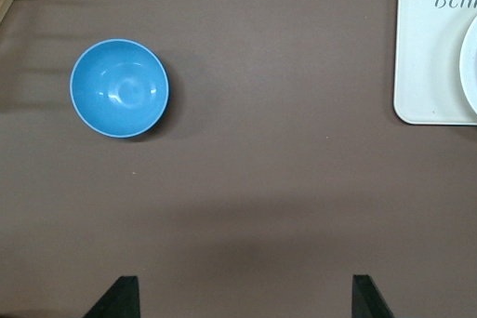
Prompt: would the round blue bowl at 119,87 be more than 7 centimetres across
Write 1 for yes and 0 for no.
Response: 1

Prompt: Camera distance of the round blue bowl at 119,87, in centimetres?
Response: Estimated at 53.2 centimetres.

